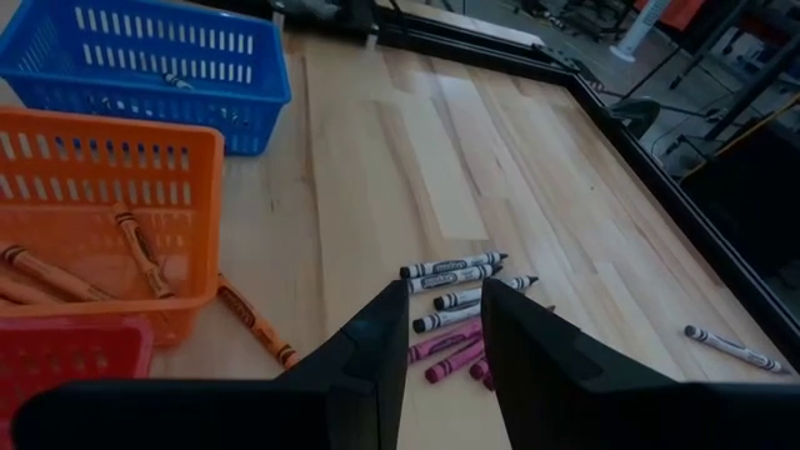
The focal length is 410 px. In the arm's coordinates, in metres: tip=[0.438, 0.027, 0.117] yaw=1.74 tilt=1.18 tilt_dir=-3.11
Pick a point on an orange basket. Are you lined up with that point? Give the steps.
Orange basket: at (84, 163)
Where the gripper would land if lowered vertically: (346, 445)
Offset right in the picture ≈ -0.161 m
Offset up in the picture ≈ 0.112 m
Picture right, in the arm's axes = (cos(yaw), sin(yaw)) = (cos(1.74), sin(1.74)) = (-0.168, 0.986)
Picture up, in the arm's axes = (-sin(yaw), cos(yaw)) = (-0.986, -0.168)
Move = offset right * picture right + offset up * picture up = -0.161 * (-0.168, 0.986) + 0.112 * (-0.986, -0.168) = (-0.083, -0.178) m
Goal = tip + move = (0.438, 0.027) + (-0.083, -0.178) = (0.355, -0.151) m
Length of the move = sqrt((-0.083)^2 + (-0.178)^2) = 0.196 m
Lined up (within 0.02 m)? 0.196 >= 0.02, so no
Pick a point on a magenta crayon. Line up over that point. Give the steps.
Magenta crayon: at (468, 331)
Where the gripper would land if lowered vertically: (346, 445)
Offset right in the picture ≈ 0.068 m
Offset up in the picture ≈ 0.071 m
Picture right, in the arm's axes = (cos(yaw), sin(yaw)) = (cos(1.74), sin(1.74)) = (-0.168, 0.986)
Picture up, in the arm's axes = (-sin(yaw), cos(yaw)) = (-0.986, -0.168)
Move = offset right * picture right + offset up * picture up = 0.068 * (-0.168, 0.986) + 0.071 * (-0.986, -0.168) = (-0.081, 0.055) m
Goal = tip + move = (0.438, 0.027) + (-0.081, 0.055) = (0.357, 0.082) m
Length of the move = sqrt((-0.081)^2 + 0.055^2) = 0.098 m
Lined up already (within 0.02 m)? 0.098 >= 0.02, so no
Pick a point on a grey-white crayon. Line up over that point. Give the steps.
Grey-white crayon: at (434, 279)
Where the gripper would land if lowered vertically: (346, 445)
Offset right in the picture ≈ 0.048 m
Offset up in the picture ≈ 0.107 m
Picture right, in the arm's axes = (cos(yaw), sin(yaw)) = (cos(1.74), sin(1.74)) = (-0.168, 0.986)
Picture up, in the arm's axes = (-sin(yaw), cos(yaw)) = (-0.986, -0.168)
Move = offset right * picture right + offset up * picture up = 0.048 * (-0.168, 0.986) + 0.107 * (-0.986, -0.168) = (-0.114, 0.029) m
Goal = tip + move = (0.438, 0.027) + (-0.114, 0.029) = (0.324, 0.056) m
Length of the move = sqrt((-0.114)^2 + 0.029^2) = 0.118 m
Lined up already (within 0.02 m)? 0.118 >= 0.02, so no
